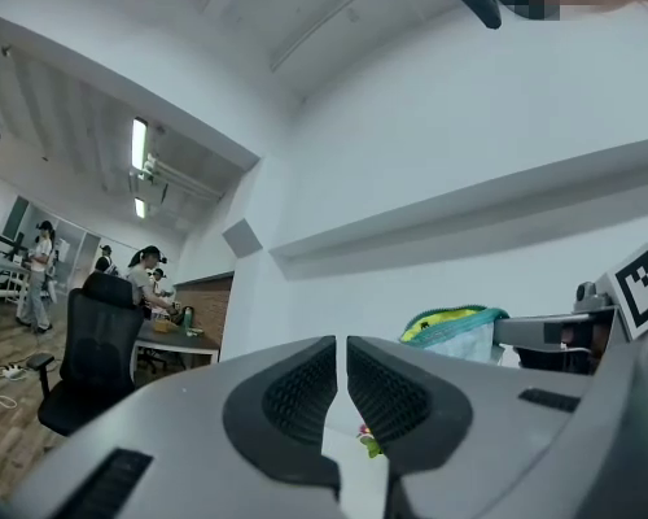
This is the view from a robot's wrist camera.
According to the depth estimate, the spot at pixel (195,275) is 277.3 centimeters from the camera.
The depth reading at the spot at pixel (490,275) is 46.8 centimeters.
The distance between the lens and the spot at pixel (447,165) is 48.7 centimeters.
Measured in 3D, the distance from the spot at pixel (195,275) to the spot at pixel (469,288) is 332.3 centimeters.
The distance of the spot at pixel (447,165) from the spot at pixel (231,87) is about 161.2 centimeters.
